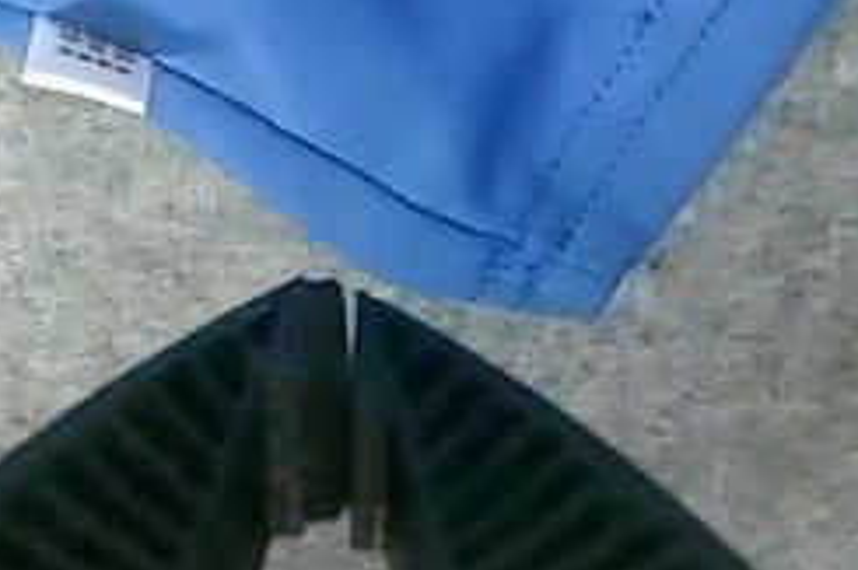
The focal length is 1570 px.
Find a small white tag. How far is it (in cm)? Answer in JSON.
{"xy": [75, 64], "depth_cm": 20.3}
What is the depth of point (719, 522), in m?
0.24
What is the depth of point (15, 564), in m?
0.10
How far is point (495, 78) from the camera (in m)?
0.20
